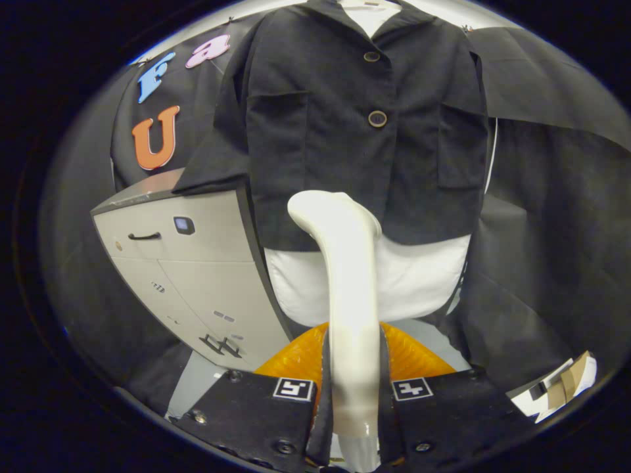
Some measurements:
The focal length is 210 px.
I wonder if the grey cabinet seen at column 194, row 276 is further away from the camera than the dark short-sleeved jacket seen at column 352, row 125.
yes
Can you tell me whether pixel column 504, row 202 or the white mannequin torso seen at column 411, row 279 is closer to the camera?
the white mannequin torso seen at column 411, row 279
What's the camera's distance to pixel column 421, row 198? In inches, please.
9.7 in
